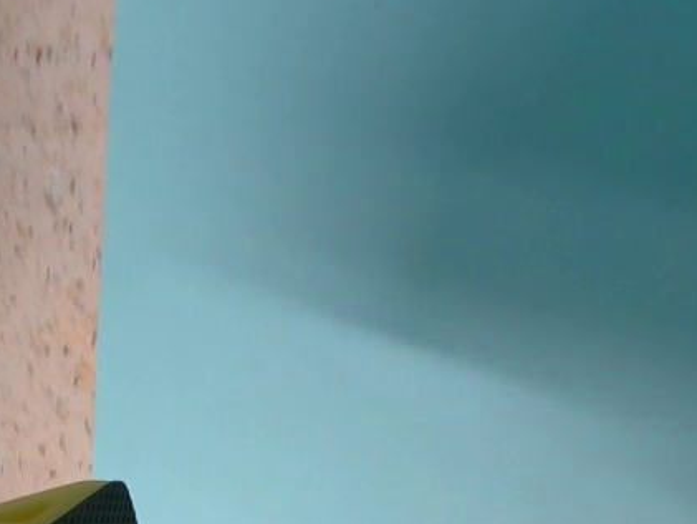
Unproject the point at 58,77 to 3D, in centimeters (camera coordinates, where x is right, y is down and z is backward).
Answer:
(-6.6, -4.2, -15.7)

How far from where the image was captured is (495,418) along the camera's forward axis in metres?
0.107

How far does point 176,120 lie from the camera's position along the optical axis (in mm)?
138

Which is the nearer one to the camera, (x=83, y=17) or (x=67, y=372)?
(x=83, y=17)

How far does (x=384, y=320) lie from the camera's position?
11.7 centimetres

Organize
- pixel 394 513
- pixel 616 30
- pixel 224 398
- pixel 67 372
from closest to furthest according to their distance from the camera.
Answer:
pixel 616 30 → pixel 394 513 → pixel 224 398 → pixel 67 372

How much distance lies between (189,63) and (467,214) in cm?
6.6

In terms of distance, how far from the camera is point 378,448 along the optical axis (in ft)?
0.404

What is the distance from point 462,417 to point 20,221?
5.08 inches

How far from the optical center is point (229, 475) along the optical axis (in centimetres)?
14.9

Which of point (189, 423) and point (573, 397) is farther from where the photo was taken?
point (189, 423)

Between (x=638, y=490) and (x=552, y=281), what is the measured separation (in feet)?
0.115

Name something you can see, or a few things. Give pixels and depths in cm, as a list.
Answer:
- sheet (464,284): 10.6 cm

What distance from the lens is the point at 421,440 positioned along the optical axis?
0.384ft

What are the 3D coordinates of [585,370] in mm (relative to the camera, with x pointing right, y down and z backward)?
(37, 17, -97)

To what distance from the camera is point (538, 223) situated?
3.82 inches

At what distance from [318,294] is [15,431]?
0.417 ft

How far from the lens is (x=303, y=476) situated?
0.136 metres
